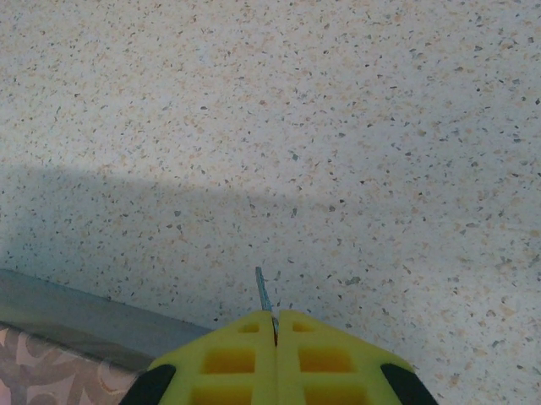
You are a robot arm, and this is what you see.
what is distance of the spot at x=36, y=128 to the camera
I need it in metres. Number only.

0.251

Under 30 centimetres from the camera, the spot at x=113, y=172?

Yes

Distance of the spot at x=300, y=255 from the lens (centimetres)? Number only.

17.4

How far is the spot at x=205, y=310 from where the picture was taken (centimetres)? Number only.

18.2

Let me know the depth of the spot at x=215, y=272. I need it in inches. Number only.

7.3

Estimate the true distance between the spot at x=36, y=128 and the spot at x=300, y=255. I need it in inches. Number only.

8.9

